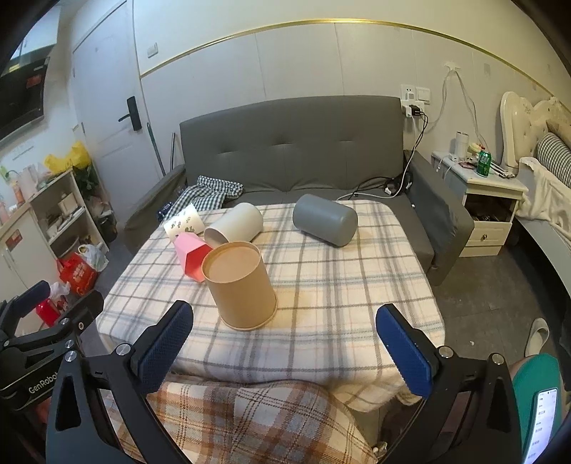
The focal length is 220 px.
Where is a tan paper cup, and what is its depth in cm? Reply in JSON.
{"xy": [235, 271], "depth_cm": 24.2}
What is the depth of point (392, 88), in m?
0.790
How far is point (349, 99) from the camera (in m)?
0.802
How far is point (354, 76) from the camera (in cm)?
80.1
